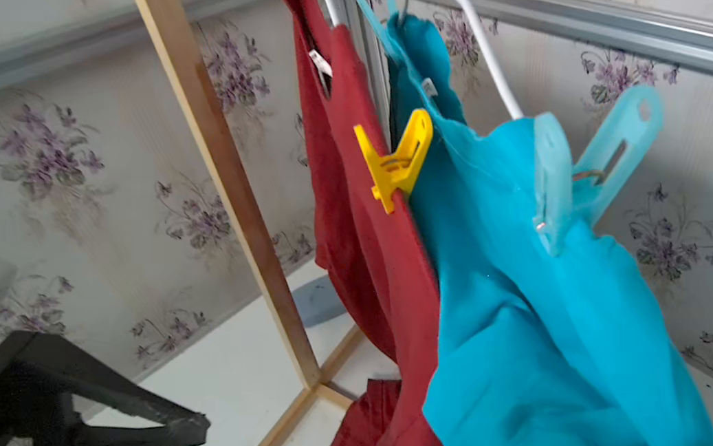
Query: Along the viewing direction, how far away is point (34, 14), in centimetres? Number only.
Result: 56.5
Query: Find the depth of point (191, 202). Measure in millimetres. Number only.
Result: 744
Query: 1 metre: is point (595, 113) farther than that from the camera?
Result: no
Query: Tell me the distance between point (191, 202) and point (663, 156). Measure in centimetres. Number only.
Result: 64.0
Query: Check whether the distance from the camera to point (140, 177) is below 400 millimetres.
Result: no
